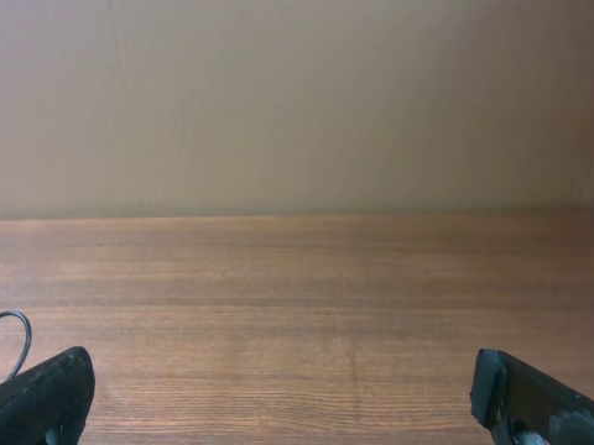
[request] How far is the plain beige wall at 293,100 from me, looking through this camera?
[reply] 58.3 cm
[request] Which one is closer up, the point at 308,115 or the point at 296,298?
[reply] The point at 296,298
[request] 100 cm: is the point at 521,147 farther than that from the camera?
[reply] No
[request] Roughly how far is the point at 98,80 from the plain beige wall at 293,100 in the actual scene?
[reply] 28.0 cm
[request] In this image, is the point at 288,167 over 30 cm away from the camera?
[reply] Yes
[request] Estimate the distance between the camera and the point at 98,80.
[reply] 56.1 cm
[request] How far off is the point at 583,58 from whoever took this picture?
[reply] 57.4 cm
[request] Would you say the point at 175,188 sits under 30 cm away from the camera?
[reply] No
